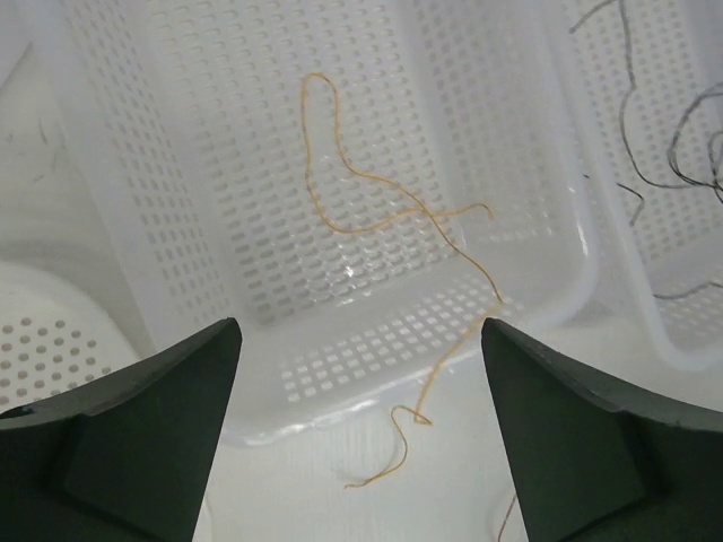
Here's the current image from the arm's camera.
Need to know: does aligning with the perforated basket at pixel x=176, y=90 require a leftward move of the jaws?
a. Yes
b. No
a
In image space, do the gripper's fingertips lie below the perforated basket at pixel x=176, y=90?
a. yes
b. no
a
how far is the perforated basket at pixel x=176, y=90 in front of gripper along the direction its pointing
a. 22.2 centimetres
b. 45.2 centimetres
a
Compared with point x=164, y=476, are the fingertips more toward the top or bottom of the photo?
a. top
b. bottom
a
